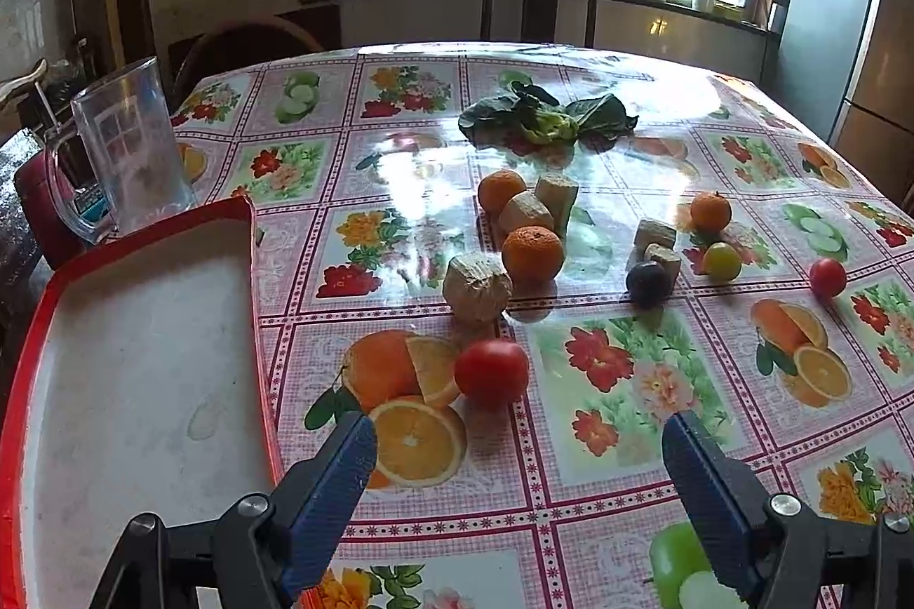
If the gripper is at the image centre, which way, left or right, must it move in the image to get away from the red-rimmed white tray at (183,433)? right
Does hugging the right side of the frame give less or more clearance from the red-rimmed white tray at (183,433) than hugging the left side? more
